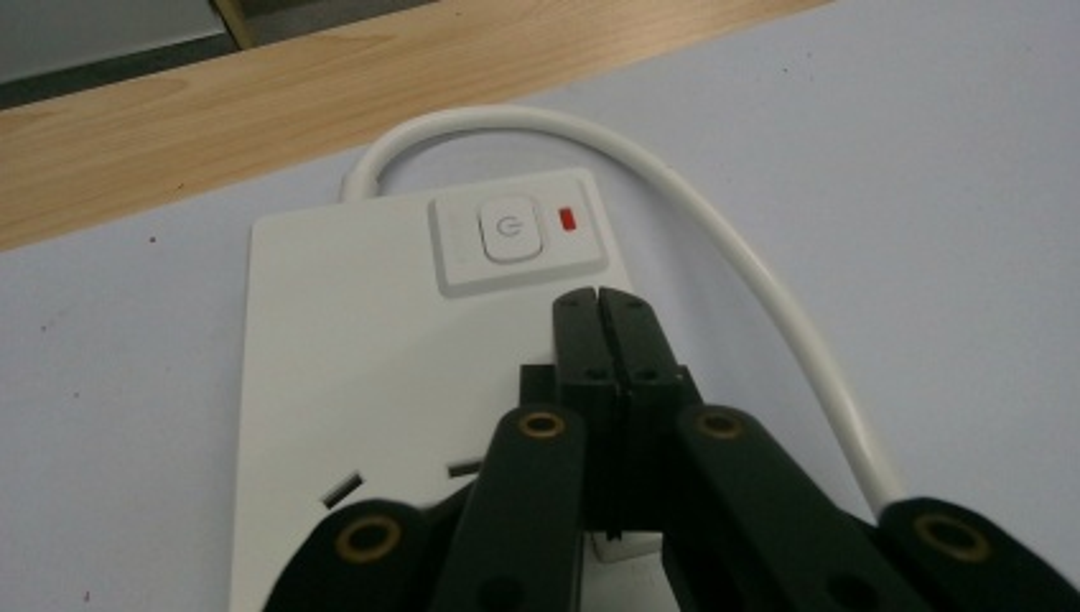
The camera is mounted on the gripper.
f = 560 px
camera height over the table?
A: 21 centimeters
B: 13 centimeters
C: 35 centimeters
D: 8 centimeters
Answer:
B
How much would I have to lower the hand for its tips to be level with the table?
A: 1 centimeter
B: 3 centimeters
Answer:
B
